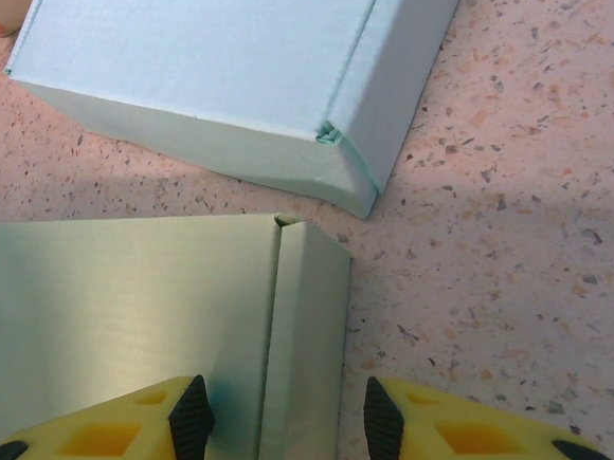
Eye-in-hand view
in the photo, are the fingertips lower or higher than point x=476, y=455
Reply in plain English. The fingertips are higher in the photo.
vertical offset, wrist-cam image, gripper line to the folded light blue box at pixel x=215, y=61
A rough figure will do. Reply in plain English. 3 in up in the tool frame.
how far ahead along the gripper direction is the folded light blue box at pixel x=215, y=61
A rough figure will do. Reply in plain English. About 2 in.
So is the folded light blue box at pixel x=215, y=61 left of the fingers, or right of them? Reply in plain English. It's left for the folded light blue box at pixel x=215, y=61.
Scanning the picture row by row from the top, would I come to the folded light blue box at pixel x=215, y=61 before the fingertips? Yes.
